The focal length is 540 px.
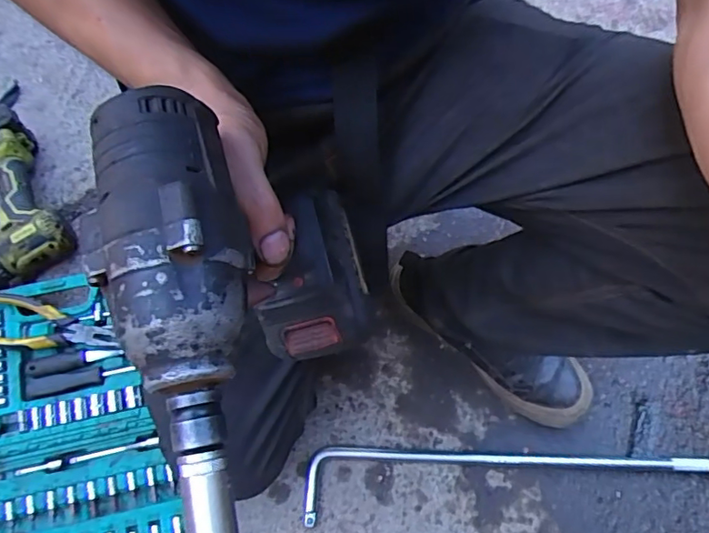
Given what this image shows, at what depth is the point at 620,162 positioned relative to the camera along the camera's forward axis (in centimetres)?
35.1

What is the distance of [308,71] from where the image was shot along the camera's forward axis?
387 millimetres

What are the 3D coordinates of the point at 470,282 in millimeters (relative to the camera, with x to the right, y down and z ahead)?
(116, 16, 552)

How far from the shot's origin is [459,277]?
570mm

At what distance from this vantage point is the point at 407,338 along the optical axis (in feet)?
2.307

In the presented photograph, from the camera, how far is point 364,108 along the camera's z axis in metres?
0.398

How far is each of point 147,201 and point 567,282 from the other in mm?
344

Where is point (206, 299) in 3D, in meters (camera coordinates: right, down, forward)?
(-0.057, 0.013, 0.206)

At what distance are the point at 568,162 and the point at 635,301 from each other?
107 mm

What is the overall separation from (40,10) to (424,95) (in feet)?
0.880

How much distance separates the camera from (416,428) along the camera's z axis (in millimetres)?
662

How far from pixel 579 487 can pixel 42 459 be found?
2.057ft

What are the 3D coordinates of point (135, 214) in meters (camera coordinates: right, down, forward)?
(-0.085, -0.020, 0.208)

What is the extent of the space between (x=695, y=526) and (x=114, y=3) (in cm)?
79.3

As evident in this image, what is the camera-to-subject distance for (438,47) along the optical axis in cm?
42.6

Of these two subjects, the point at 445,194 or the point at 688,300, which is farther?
the point at 445,194

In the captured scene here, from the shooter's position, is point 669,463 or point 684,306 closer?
point 684,306

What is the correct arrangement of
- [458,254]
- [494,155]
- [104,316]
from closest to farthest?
[494,155] → [458,254] → [104,316]

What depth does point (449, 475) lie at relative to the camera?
2.115ft

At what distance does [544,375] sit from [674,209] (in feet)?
1.205

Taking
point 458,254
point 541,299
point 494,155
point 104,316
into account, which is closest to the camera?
point 494,155

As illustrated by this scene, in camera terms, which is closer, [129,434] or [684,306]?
[684,306]

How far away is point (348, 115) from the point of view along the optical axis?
403 mm
